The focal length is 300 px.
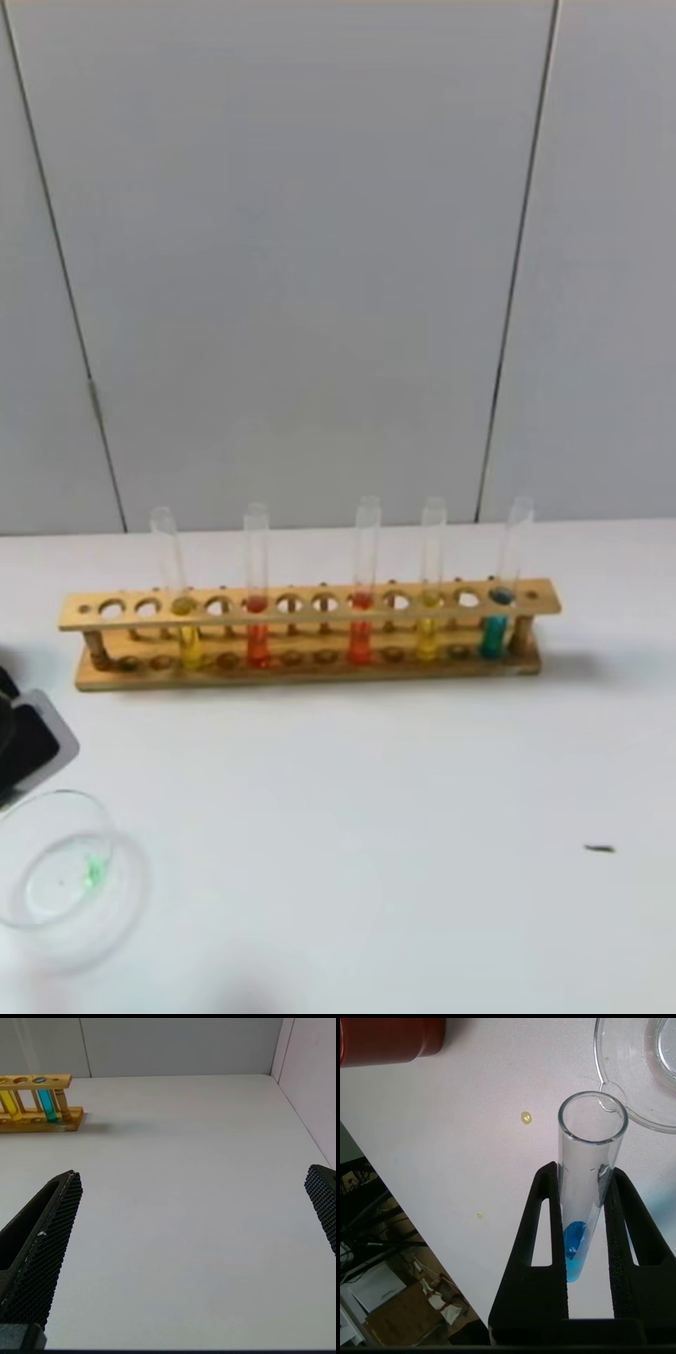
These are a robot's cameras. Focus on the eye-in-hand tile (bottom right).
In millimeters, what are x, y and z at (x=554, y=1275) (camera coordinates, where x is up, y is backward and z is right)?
(-24, -80, 13)

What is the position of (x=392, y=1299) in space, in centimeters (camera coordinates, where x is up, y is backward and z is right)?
(-81.0, -230.8, -80.8)

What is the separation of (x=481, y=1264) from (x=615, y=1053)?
0.298 metres

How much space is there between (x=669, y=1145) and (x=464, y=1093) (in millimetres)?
196

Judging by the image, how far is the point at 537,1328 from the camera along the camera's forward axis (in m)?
0.068

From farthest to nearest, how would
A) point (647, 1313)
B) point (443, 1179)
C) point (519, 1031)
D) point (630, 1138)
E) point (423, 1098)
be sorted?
point (443, 1179), point (423, 1098), point (519, 1031), point (630, 1138), point (647, 1313)

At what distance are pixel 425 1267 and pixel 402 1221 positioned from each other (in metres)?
0.455

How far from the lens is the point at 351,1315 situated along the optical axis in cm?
236.3

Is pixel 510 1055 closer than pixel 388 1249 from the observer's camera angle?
Yes

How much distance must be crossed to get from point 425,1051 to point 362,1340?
2.632m

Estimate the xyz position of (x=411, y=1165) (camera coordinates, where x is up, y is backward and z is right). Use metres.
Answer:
(0.027, -0.418, -0.123)

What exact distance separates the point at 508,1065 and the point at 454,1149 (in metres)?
0.122

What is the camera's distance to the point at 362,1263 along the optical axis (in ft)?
6.726

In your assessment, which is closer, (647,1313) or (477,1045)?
(647,1313)

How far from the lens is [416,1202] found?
0.445 metres

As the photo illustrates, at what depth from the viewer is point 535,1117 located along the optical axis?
0.252m

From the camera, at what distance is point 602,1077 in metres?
0.159

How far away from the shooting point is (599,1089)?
0.671 ft

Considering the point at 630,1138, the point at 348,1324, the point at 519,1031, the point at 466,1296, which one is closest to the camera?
the point at 630,1138

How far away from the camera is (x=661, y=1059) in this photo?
0.171 metres

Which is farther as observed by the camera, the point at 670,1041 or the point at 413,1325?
the point at 413,1325

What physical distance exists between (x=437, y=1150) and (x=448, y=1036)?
128mm

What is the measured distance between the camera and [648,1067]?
17.7 cm
